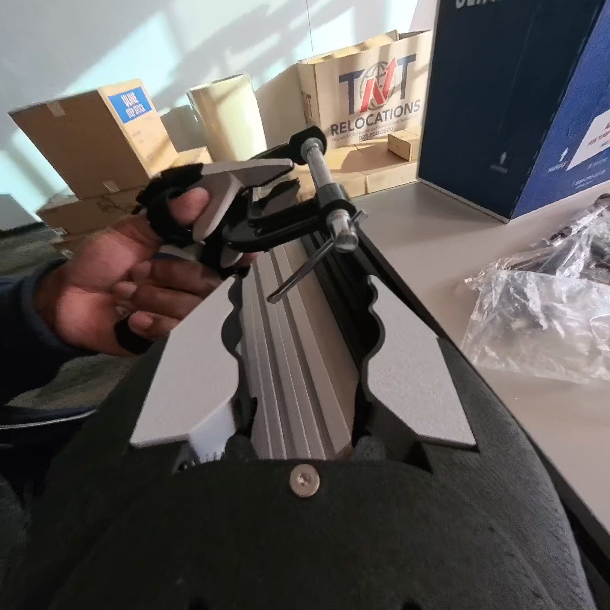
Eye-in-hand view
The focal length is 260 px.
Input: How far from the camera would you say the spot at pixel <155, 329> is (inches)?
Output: 6.6 inches
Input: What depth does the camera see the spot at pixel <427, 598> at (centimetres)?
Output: 3.8 centimetres
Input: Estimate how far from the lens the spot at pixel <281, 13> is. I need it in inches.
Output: 89.3 inches
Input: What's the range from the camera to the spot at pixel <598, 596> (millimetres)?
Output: 116 millimetres
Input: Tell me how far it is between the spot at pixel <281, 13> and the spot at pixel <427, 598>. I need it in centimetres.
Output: 344.9 centimetres
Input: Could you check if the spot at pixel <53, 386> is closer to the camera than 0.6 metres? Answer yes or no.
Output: no
